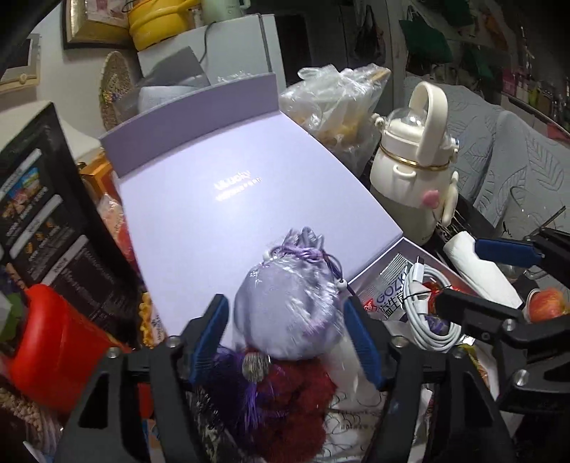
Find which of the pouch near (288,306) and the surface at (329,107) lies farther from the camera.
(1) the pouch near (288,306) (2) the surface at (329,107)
(2)
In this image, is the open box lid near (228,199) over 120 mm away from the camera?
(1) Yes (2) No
(1)
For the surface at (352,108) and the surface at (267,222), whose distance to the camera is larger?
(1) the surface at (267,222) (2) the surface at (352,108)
(2)
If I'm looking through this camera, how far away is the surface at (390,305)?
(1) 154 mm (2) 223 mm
(1)
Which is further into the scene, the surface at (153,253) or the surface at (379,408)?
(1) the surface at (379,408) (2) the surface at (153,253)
(2)
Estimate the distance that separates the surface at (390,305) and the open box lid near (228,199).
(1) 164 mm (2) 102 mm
(1)
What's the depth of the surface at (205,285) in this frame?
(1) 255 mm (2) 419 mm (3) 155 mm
(3)
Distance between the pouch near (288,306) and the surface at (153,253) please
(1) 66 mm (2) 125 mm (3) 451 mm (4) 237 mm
(2)
